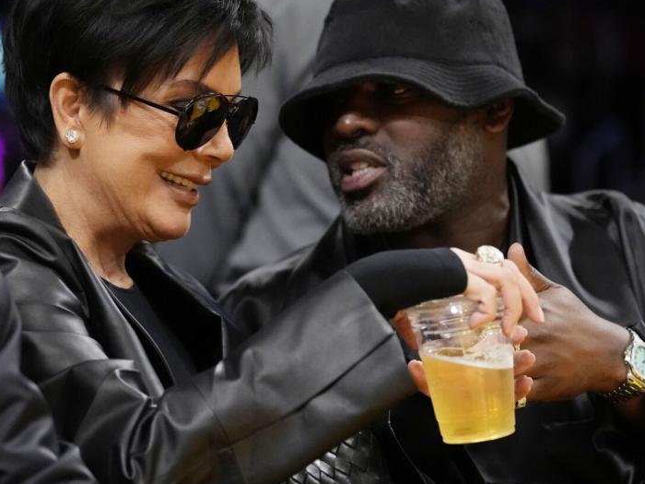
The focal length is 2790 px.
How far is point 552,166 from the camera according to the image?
19.1 meters

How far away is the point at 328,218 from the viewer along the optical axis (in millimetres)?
7304

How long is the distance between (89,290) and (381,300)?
24.8 inches

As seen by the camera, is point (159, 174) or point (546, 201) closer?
point (159, 174)

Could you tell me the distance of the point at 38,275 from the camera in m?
4.25

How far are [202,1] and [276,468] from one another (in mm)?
1091

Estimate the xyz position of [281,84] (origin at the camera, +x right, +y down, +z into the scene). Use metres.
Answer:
(-0.11, -0.42, 7.38)

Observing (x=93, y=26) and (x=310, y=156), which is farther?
(x=310, y=156)

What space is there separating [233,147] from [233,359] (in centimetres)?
110

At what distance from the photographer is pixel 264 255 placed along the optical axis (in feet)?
23.8

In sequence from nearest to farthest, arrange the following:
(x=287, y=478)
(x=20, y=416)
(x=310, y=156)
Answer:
(x=20, y=416) → (x=287, y=478) → (x=310, y=156)

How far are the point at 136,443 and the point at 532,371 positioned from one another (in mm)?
1282

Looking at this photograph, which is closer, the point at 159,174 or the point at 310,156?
the point at 159,174

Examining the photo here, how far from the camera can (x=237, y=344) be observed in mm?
5232

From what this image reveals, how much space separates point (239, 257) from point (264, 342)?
10.8ft

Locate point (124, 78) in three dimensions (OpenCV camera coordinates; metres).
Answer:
(-0.32, -0.27, 4.59)

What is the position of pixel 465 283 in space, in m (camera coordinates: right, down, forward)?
(0.21, 0.06, 4.05)

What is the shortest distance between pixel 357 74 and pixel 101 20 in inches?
52.1

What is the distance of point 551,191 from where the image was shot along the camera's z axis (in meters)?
18.6

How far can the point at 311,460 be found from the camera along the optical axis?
395 cm

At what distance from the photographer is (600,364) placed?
5035 millimetres

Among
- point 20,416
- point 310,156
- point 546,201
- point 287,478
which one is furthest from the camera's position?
point 310,156

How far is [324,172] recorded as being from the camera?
7331mm
